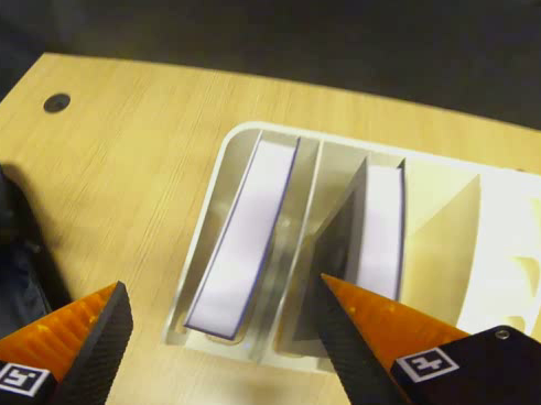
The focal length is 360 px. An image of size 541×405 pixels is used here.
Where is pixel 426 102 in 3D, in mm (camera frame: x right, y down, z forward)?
(282, -181, 560)

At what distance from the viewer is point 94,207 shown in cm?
46.1

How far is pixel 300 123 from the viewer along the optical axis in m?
0.540

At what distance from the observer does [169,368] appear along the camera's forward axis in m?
0.363

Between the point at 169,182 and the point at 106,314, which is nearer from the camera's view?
the point at 106,314

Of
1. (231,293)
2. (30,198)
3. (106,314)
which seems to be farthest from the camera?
(30,198)

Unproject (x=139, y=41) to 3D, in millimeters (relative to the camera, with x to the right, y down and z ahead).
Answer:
(-225, -318, 531)

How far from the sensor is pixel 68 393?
0.073 meters

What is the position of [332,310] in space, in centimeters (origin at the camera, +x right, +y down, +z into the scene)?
(2.7, 5.3, 14.4)

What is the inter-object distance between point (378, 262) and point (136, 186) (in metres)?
0.372

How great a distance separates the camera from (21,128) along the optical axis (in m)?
0.522

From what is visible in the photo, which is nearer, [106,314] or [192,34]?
[106,314]

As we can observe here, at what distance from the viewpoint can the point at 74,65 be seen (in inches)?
23.94

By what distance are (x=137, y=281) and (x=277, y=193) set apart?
0.896 ft

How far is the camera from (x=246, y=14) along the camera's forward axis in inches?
17.04

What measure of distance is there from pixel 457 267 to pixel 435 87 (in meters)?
0.358

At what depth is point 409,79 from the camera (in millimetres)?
509

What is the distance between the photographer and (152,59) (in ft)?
1.918

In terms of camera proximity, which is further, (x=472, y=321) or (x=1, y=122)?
(x=1, y=122)

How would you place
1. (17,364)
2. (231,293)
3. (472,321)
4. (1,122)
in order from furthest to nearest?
(1,122)
(472,321)
(231,293)
(17,364)

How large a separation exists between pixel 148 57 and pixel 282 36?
27.4 cm

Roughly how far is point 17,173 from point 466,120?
0.783 meters

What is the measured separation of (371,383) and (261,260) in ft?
0.430
